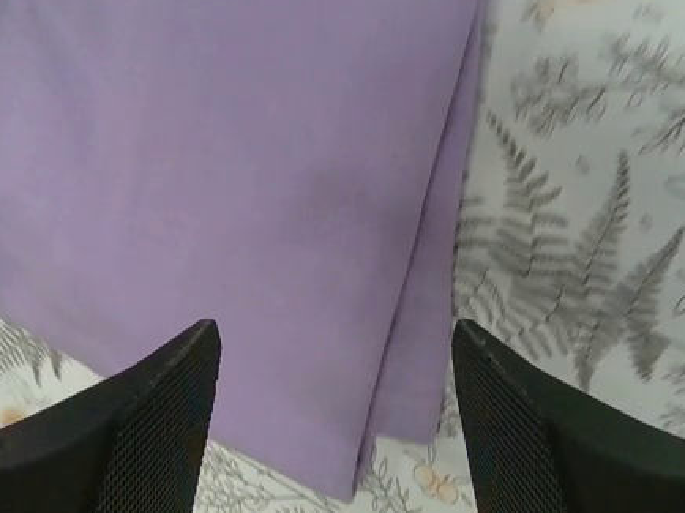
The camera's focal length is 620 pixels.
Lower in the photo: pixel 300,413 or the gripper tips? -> In the photo, pixel 300,413 appears lower than the gripper tips.
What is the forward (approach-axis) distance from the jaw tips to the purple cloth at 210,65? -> Approx. 13.8 cm.
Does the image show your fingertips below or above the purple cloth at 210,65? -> In the image, the fingertips are below the purple cloth at 210,65.
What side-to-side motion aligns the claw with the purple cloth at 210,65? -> My estimate is 5.2 cm to the left.
